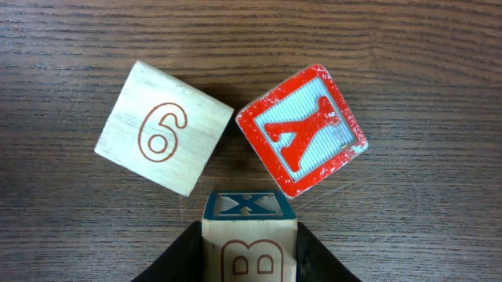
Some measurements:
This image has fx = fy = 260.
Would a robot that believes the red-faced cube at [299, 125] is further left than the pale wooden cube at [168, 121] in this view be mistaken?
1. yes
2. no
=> 1. yes
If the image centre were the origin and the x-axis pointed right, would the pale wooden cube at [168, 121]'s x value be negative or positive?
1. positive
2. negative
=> 2. negative
